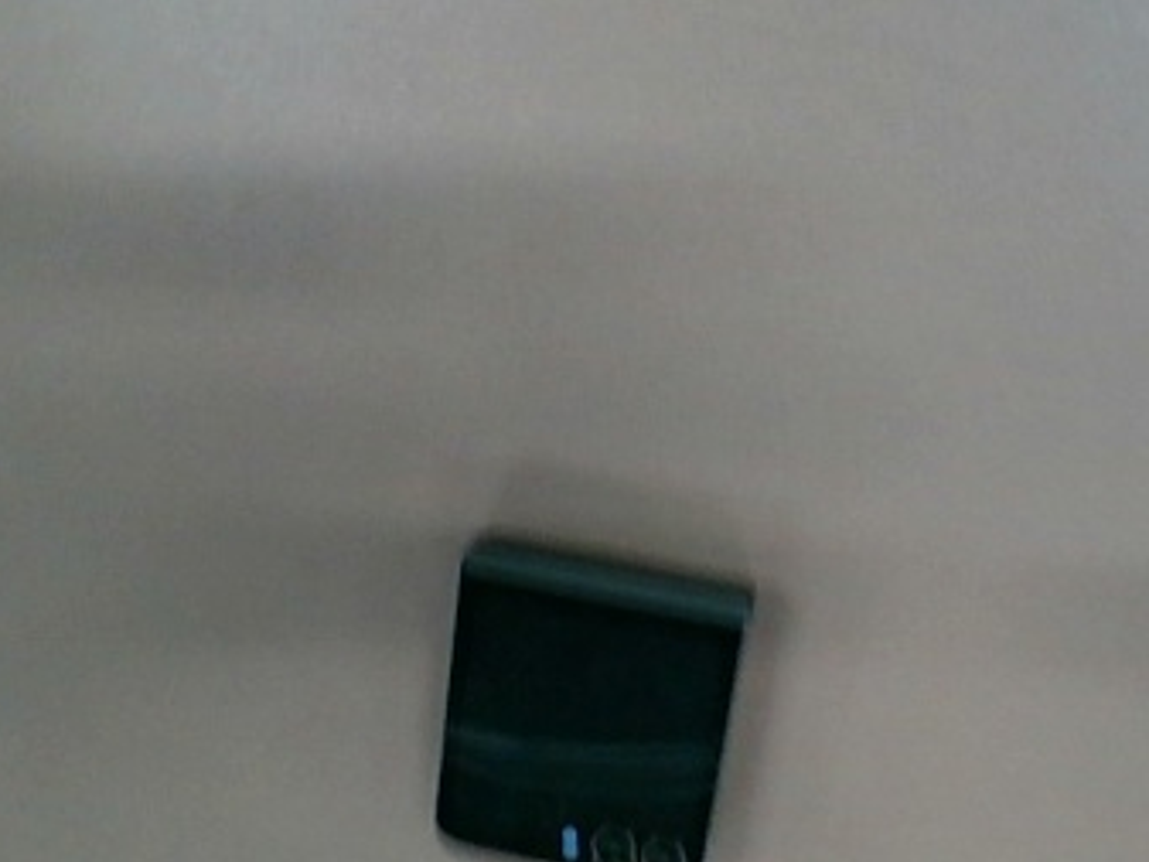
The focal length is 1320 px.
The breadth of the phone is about 7 centimetres.
